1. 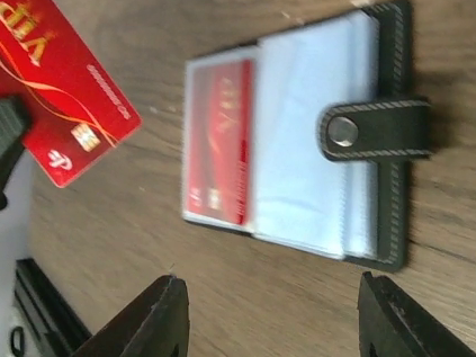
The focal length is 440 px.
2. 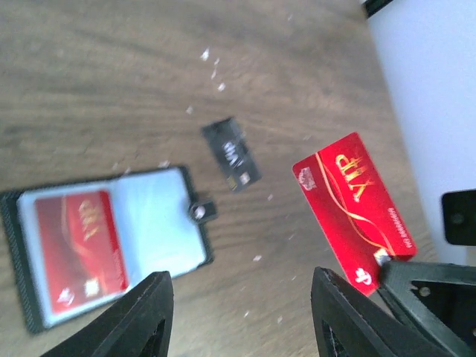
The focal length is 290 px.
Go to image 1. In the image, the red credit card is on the left.
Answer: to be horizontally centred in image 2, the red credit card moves left.
